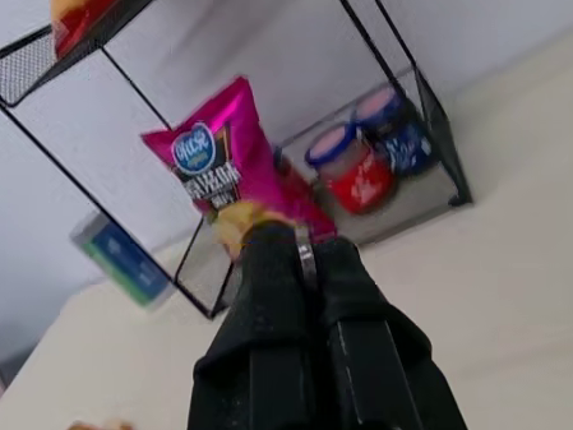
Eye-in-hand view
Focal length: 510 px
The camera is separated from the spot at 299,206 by 512 mm.
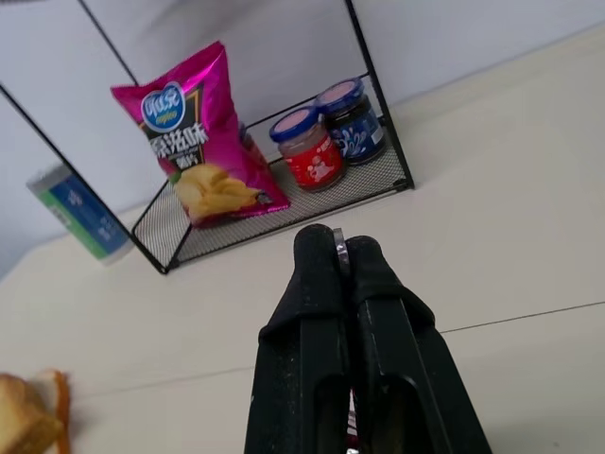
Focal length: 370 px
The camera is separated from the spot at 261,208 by 430 mm.
